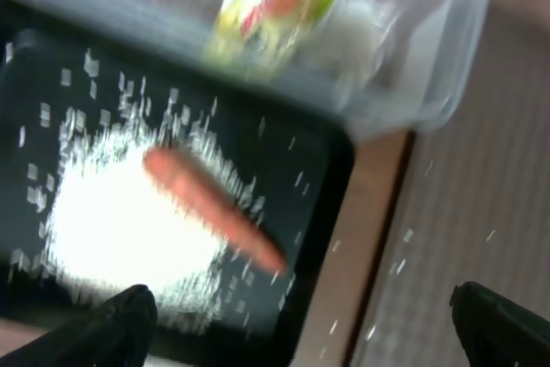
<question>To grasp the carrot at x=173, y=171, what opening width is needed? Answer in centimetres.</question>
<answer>My estimate is 2.1 centimetres.</answer>
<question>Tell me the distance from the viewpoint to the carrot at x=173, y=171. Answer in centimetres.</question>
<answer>Estimated at 22.2 centimetres.</answer>
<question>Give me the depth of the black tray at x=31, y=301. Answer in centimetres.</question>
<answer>It's roughly 22.2 centimetres from the lens.</answer>
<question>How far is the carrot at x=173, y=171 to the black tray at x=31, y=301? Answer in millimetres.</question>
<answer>I get 131 millimetres.</answer>
